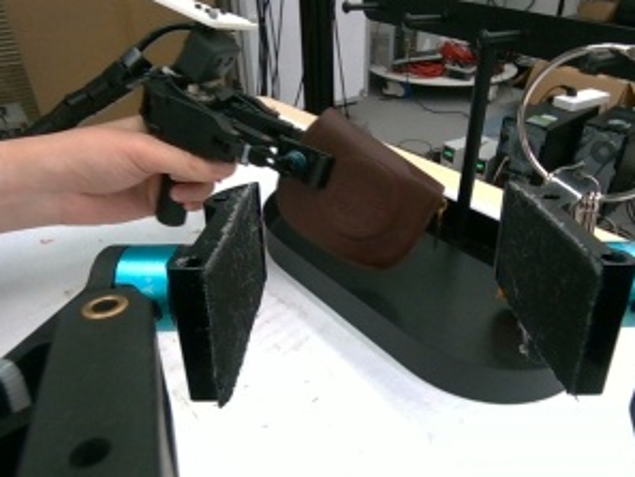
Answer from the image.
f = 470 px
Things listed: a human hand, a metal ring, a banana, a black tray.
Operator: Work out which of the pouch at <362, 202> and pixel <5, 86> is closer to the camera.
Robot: pouch at <362, 202>
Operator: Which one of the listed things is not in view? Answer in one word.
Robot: Banana
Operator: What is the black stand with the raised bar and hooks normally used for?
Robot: It is normally used for hanging and holding small items such as jewellery or keys.
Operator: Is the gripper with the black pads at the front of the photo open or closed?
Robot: Wide open
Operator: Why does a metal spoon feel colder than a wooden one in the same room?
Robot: Metal conducts heat away from your hand faster than wood does.
